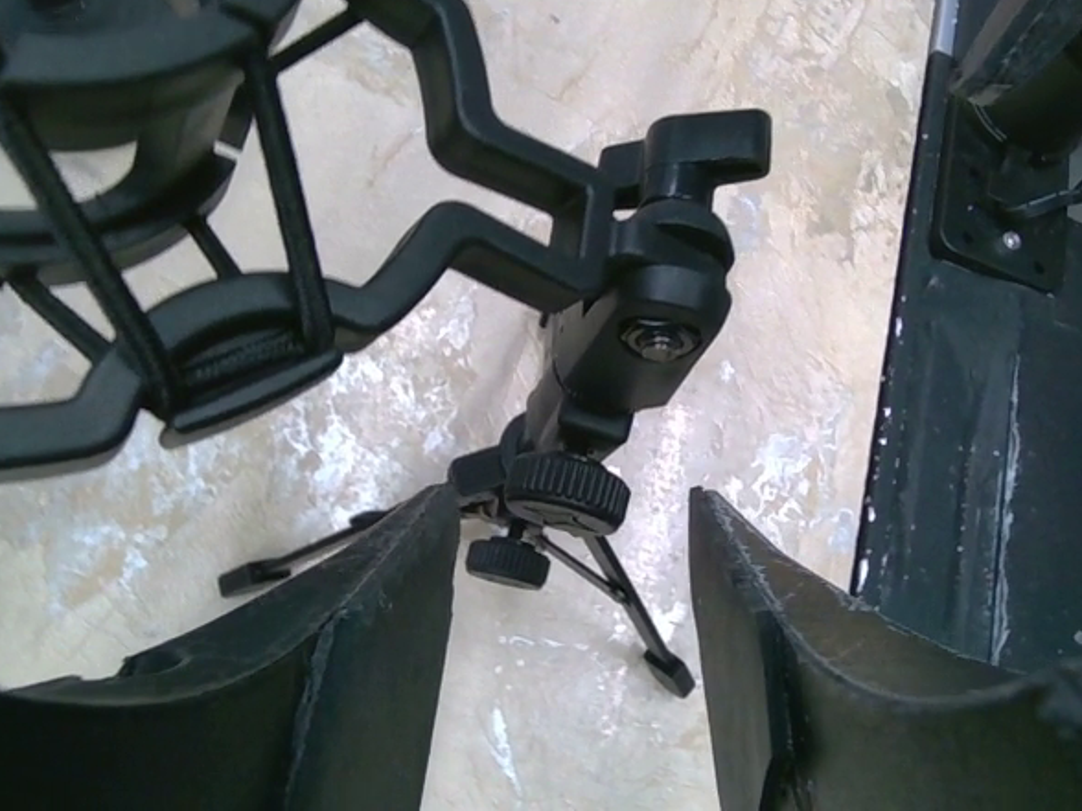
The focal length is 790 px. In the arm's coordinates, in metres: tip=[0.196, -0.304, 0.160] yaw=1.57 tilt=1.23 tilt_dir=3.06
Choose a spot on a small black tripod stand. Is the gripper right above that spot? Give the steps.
Small black tripod stand: pixel (534, 484)
Spot straight below the gripper: (571, 506)
Gap right in the picture ≈ -0.009 m
Gap up in the picture ≈ 0.000 m
Picture right, in the arm's axes = (cos(yaw), sin(yaw)) = (cos(1.57), sin(1.57)) = (0.001, 1.000)
Picture up, in the arm's axes = (-sin(yaw), cos(yaw)) = (-1.000, 0.001)
Move = gap right × picture right + gap up × picture up = -0.009 × (0.001, 1.000) + 0.000 × (-1.000, 0.001) = (0.000, -0.009) m
Goal = tip + move = (0.196, -0.304) + (0.000, -0.009) = (0.196, -0.313) m
Length of the move = √(0.000² + (-0.009)²) = 0.009 m
Lined up (within 0.02 m)? 0.009 < 0.02, so yes
